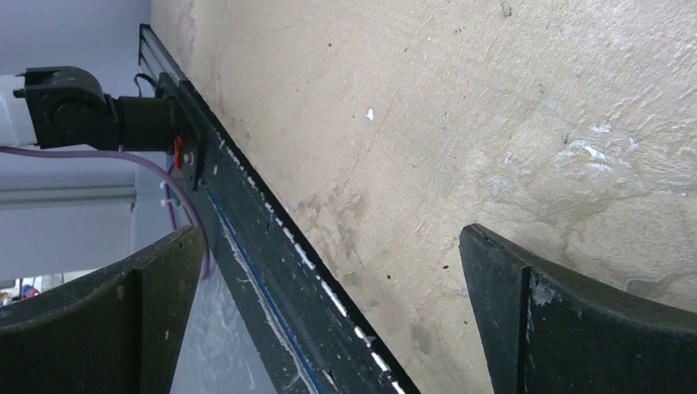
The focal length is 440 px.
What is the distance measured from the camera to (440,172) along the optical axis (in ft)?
0.593

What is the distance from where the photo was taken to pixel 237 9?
353 millimetres

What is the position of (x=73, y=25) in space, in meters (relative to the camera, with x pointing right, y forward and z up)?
(-0.418, 0.633, 0.260)

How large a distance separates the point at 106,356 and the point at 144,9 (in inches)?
28.41

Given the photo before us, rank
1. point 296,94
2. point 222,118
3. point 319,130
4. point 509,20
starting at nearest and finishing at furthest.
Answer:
point 509,20 → point 319,130 → point 296,94 → point 222,118

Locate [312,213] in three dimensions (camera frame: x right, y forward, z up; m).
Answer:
(-0.023, 0.272, -0.010)

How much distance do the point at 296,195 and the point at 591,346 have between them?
0.744 ft

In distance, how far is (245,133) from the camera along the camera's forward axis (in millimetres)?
355

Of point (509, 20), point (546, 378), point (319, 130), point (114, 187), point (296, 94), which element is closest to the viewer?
point (546, 378)

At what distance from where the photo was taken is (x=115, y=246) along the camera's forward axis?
36.71 inches

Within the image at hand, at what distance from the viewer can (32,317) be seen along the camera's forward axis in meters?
0.070

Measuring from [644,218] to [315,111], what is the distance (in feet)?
0.598

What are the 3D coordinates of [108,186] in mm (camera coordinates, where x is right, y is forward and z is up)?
(-444, 786, 19)

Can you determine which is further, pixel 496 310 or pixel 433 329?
pixel 433 329

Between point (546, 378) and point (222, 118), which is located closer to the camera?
point (546, 378)

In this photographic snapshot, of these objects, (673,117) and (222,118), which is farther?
(222,118)

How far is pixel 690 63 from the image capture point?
0.109m

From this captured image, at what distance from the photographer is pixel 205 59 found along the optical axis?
435 millimetres

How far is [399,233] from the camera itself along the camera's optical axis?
8.02 inches

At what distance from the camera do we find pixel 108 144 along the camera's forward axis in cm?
43.6

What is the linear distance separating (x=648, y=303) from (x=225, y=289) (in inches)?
14.38

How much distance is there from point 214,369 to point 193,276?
0.345m

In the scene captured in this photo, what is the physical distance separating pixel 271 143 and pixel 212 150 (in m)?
0.130
